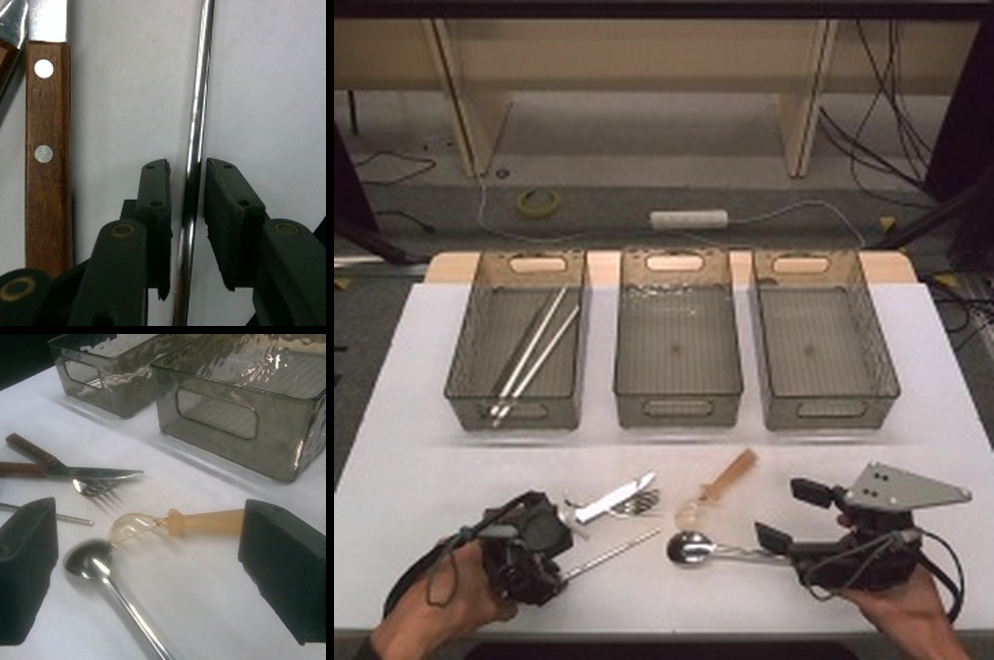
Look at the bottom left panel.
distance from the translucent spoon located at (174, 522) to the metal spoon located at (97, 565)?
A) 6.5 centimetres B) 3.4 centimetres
A) 6.5 centimetres
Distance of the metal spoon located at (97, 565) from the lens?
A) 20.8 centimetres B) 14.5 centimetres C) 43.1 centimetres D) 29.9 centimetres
A) 20.8 centimetres
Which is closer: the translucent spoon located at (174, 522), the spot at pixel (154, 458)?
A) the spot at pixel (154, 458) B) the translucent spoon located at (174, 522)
B) the translucent spoon located at (174, 522)
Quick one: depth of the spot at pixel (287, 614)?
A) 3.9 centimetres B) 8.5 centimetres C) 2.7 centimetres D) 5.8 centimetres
B) 8.5 centimetres
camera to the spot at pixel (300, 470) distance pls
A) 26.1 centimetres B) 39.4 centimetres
A) 26.1 centimetres
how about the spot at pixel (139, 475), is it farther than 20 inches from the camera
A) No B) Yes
A) No
